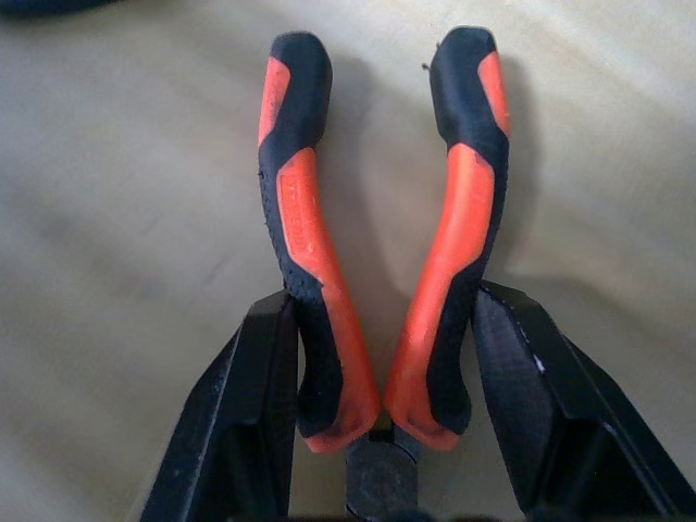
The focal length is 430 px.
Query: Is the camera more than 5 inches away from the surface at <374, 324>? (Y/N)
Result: N
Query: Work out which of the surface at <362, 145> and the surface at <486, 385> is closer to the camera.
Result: surface at <486, 385>
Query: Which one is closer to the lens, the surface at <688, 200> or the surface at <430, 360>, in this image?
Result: surface at <430, 360>
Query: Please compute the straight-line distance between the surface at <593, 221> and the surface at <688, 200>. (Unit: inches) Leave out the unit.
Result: 1.1
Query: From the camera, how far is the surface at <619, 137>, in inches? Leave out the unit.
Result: 4.6
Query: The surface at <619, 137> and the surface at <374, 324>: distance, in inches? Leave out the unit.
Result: 3.4
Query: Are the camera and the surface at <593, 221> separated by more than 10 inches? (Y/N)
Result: N
